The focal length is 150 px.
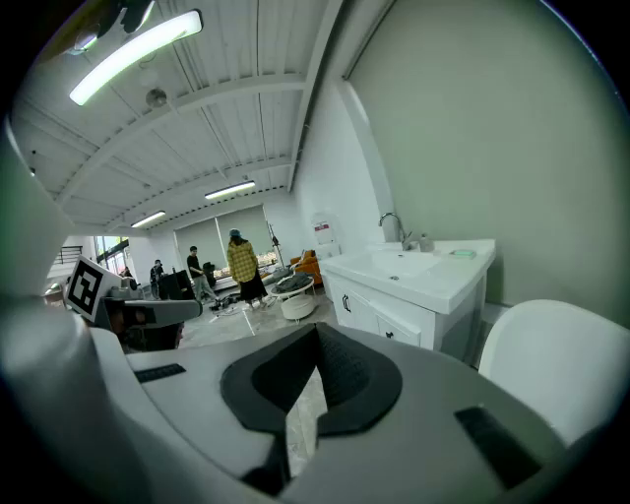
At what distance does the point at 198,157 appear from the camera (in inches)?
78.68

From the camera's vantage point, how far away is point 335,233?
214.5 centimetres

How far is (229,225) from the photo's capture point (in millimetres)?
4095

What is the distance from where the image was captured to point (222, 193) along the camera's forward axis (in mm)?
2943

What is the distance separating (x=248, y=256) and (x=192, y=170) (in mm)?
2197

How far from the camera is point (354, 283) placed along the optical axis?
2.493 feet

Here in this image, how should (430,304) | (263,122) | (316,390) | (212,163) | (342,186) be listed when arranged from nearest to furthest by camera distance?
(430,304), (316,390), (342,186), (263,122), (212,163)

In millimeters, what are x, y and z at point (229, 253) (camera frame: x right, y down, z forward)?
(-1474, 28, 2327)

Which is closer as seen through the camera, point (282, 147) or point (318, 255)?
point (318, 255)

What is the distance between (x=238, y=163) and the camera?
8.985 feet

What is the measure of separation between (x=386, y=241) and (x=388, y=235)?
0.172 feet

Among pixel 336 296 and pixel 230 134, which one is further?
pixel 230 134

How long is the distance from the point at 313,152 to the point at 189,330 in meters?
3.791

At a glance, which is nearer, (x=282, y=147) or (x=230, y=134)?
(x=230, y=134)

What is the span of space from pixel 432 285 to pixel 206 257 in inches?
202.29

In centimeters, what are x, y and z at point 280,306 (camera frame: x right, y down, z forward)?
(-62.9, 95.0, 245.0)

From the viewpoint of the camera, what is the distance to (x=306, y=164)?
102.29 inches

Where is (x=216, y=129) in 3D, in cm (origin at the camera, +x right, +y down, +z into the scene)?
(-148.9, -181.9, 158.1)

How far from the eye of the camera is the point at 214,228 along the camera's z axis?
3.928m

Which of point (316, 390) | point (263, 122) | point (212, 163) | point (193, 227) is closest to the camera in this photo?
point (316, 390)

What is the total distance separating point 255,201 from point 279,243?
1.465 m

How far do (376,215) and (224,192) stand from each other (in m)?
3.310

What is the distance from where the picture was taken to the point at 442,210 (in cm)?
73.3
